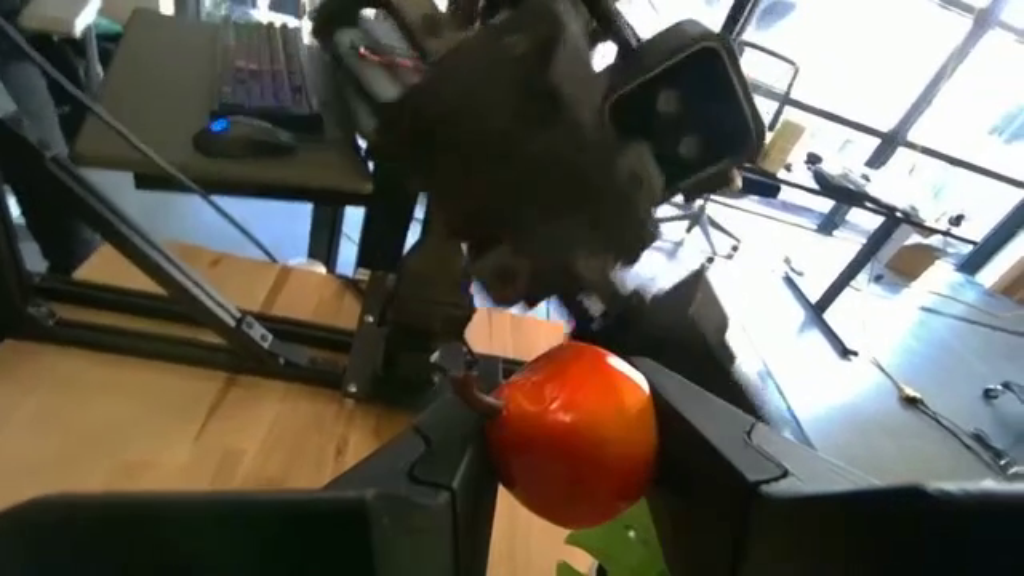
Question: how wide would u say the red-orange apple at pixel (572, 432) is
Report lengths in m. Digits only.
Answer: 0.027

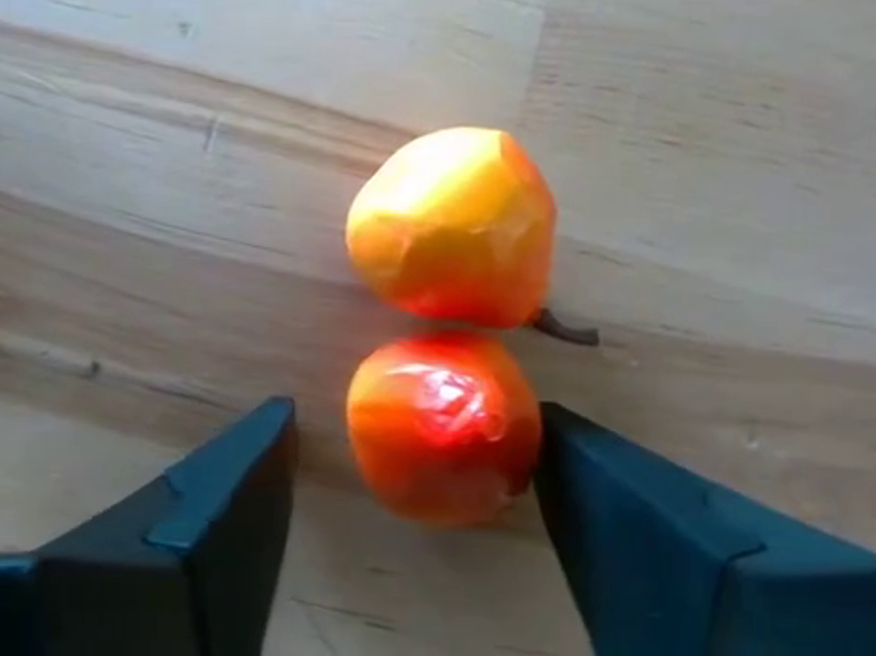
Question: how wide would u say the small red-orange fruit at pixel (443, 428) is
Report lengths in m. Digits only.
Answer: 0.027

